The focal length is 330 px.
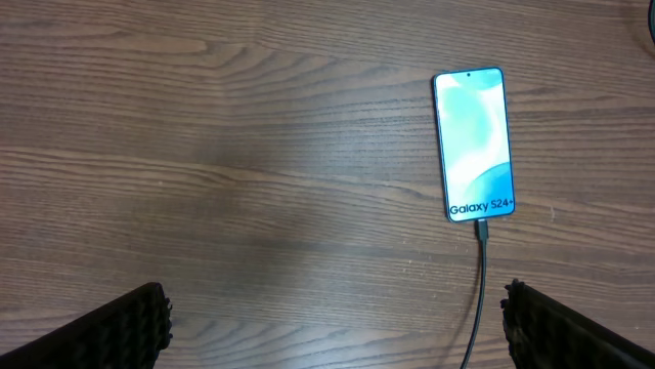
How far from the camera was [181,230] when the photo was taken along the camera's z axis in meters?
0.340

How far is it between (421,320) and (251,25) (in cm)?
36.0

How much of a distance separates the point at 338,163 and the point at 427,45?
15.5 centimetres

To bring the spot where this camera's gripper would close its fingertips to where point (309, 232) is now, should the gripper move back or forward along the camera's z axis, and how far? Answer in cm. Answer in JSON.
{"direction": "forward", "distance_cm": 25.5}

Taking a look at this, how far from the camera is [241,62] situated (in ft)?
1.093

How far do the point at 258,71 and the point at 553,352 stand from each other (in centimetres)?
32.5

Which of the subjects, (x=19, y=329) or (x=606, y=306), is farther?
(x=606, y=306)

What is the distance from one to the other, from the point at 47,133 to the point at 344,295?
341 mm

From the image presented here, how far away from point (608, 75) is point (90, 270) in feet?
1.941

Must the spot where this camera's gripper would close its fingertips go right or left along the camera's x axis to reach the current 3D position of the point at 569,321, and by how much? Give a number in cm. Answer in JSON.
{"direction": "right", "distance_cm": 5.3}

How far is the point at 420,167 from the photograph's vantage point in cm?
35.4

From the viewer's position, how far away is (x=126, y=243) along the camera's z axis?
337mm

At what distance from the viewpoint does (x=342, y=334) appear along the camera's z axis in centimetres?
36.1

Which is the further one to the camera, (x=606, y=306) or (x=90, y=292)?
(x=606, y=306)

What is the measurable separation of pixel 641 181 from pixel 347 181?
337 millimetres

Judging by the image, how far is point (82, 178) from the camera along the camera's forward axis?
0.330 m

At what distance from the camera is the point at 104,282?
33.8 centimetres

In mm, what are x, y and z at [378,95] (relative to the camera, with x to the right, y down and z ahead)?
(52, -93, 346)

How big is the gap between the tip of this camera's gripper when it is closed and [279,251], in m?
0.261

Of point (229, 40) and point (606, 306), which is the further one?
point (606, 306)

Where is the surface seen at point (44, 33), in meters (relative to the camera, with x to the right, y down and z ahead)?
(-0.274, -0.147, 0.319)

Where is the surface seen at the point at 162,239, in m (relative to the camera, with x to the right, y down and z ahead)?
(-0.170, 0.055, 0.340)

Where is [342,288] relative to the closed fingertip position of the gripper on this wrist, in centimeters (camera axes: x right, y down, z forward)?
(1.6, 7.7, 26.2)

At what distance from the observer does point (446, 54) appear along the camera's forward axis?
1.145 feet

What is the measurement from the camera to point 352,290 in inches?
14.10
